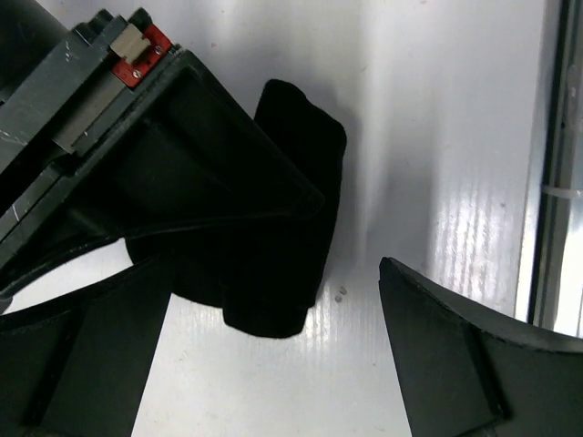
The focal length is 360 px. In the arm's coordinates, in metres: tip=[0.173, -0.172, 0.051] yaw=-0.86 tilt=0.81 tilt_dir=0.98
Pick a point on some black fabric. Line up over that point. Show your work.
Black fabric: at (260, 272)
Going straight down, the gripper lands at: (292, 251)
Offset right in the picture ≈ -0.018 m
Offset up in the picture ≈ -0.011 m
Picture right, in the arm's axes = (cos(yaw), sin(yaw)) = (cos(-0.86), sin(-0.86)) = (0.652, -0.758)
Picture up, in the arm's axes = (-sin(yaw), cos(yaw)) = (0.758, 0.652)
Move = offset right × picture right + offset up × picture up = -0.018 × (0.652, -0.758) + (-0.011) × (0.758, 0.652) = (-0.020, 0.006) m
New position = tip + move = (0.173, -0.172) + (-0.020, 0.006) = (0.153, -0.166) m
Length of the move = √((-0.020)² + 0.006²) = 0.021 m
Lined up before the move (within 0.02 m)? 0.021 ≥ 0.02, so no
